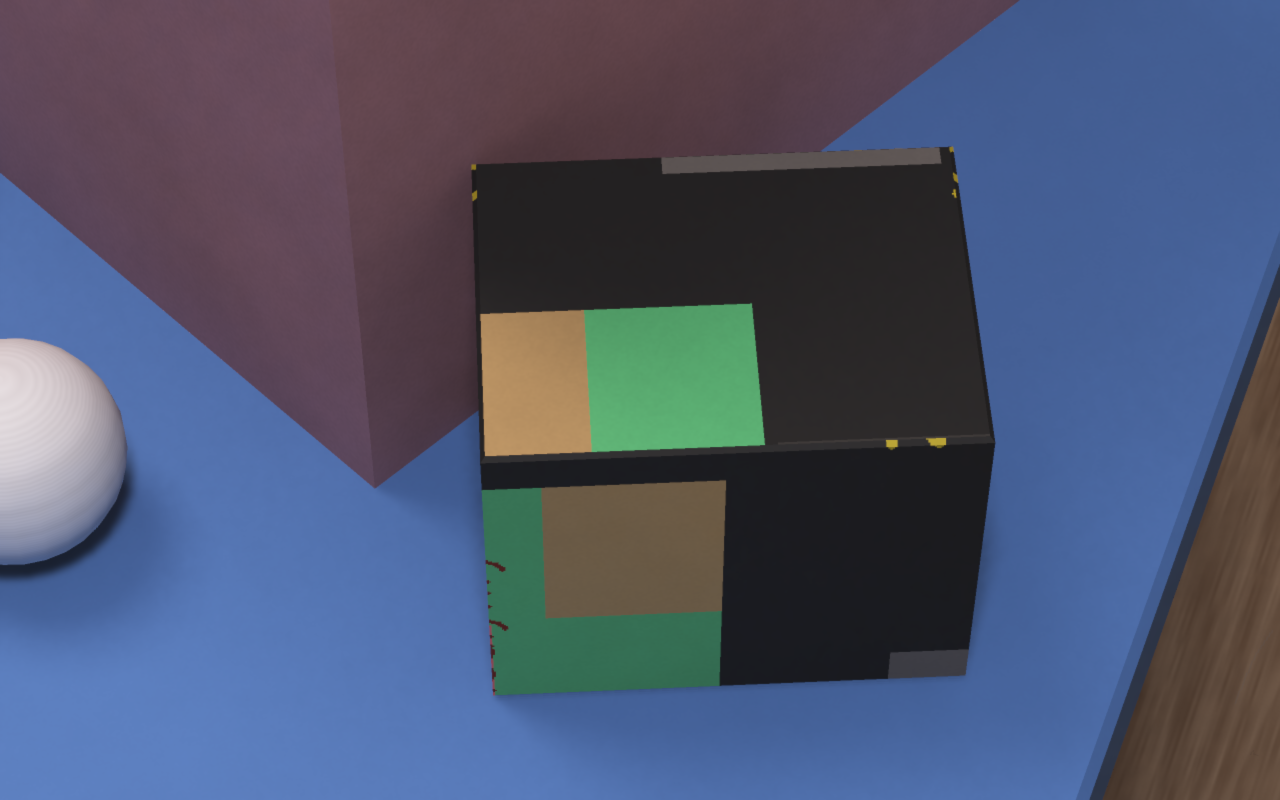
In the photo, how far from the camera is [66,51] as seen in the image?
640mm

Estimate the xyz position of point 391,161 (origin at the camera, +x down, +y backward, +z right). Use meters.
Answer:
(-0.039, -0.592, -0.041)

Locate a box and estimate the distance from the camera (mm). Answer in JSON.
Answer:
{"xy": [728, 419], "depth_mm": 574}

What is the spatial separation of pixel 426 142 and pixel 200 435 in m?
0.091

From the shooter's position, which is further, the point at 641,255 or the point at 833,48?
the point at 833,48

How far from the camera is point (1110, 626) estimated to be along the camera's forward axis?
2.073 ft

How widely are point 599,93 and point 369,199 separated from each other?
0.180 feet

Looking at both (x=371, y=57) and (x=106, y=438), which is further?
(x=106, y=438)

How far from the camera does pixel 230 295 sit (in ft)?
2.127

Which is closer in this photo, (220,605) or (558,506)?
(558,506)

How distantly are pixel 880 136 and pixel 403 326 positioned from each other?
0.125m

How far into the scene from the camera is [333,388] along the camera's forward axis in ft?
2.093

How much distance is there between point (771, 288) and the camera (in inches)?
23.29

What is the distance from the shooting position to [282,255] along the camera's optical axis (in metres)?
0.621

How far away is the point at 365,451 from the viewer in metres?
0.644

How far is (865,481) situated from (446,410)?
104 mm

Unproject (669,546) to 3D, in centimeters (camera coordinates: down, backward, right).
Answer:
(2.4, -59.0, 0.5)

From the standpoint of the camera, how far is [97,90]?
2.098 ft
